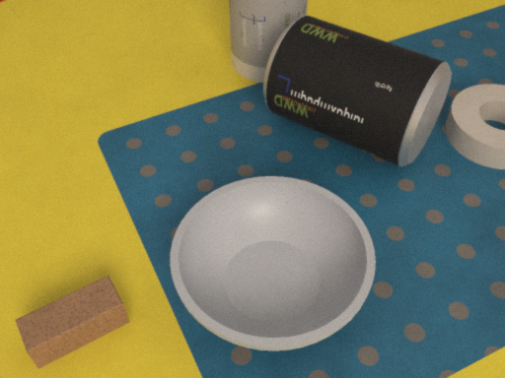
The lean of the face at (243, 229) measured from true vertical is 54 degrees.
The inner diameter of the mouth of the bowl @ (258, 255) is 0.10 m.
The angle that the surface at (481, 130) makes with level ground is 0 degrees.
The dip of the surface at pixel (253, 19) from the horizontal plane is 90 degrees.
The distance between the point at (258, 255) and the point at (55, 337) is 0.12 m.
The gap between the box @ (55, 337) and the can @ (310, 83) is 0.17 m.
